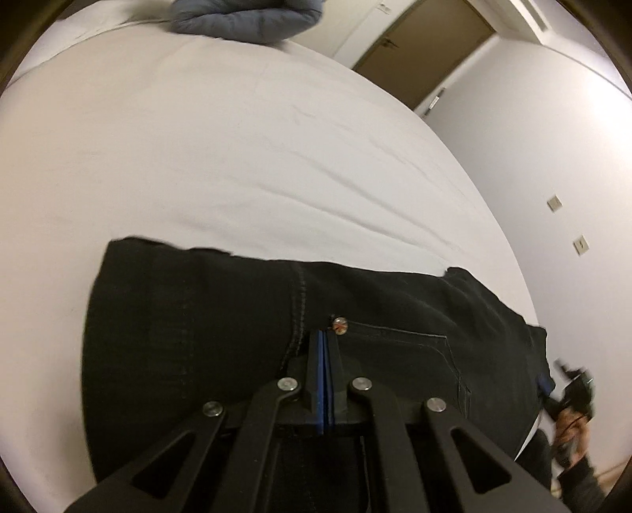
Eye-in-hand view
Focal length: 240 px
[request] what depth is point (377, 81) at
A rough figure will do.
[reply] Depth: 194 centimeters.
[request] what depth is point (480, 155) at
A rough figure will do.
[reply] Depth: 157 centimeters.
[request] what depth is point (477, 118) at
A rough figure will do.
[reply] Depth: 159 centimeters.
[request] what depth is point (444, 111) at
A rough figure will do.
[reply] Depth: 197 centimeters.
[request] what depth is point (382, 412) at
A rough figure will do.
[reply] Depth: 6 centimeters.
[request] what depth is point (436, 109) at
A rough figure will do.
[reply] Depth: 209 centimeters.
